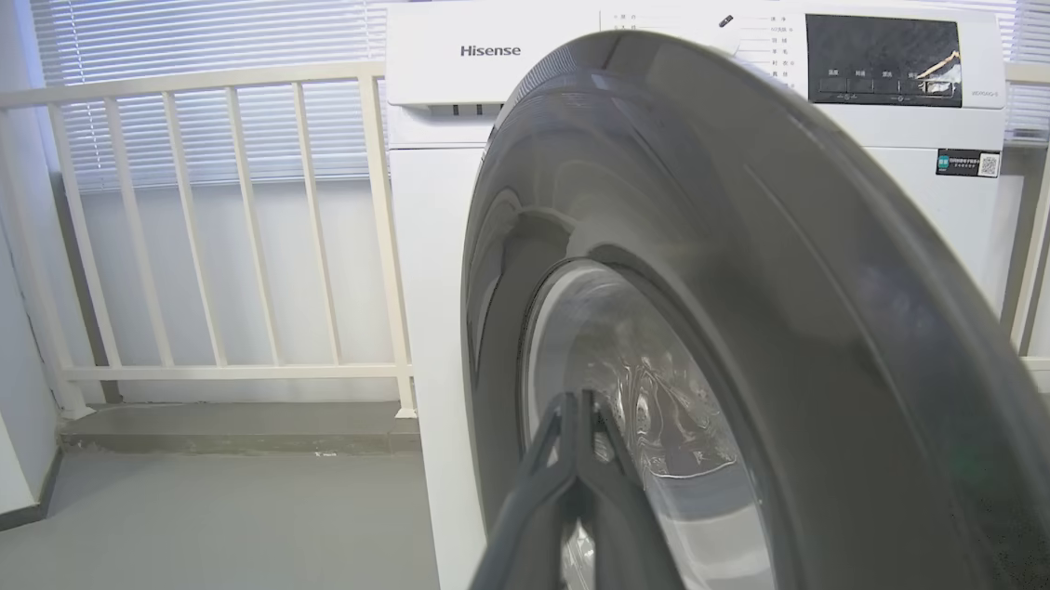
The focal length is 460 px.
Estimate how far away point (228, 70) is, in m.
1.062
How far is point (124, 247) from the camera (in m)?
1.182
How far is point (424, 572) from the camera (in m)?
0.813
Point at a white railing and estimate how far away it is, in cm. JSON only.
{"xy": [362, 72], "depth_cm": 103.6}
